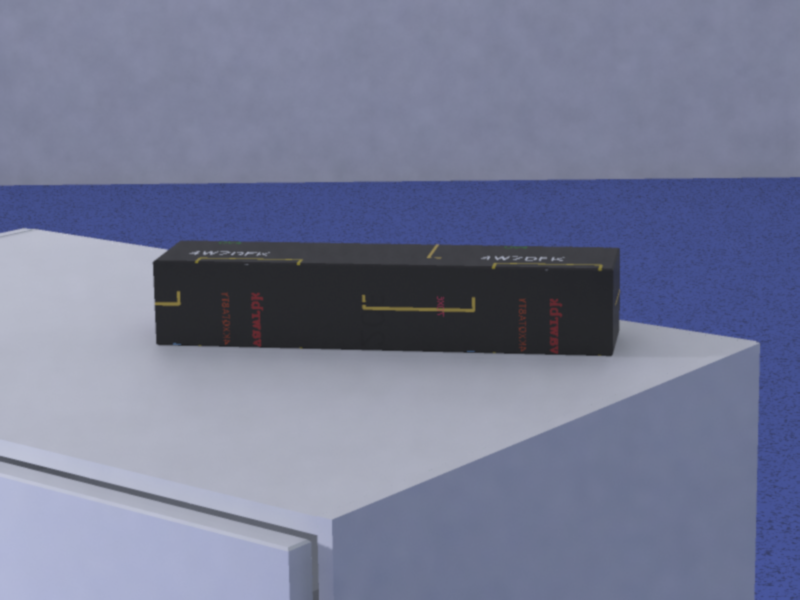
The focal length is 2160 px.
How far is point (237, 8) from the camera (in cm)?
463.0
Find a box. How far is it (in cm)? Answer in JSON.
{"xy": [389, 297], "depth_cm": 95.1}
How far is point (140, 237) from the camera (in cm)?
413.8
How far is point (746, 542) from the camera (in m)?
0.972
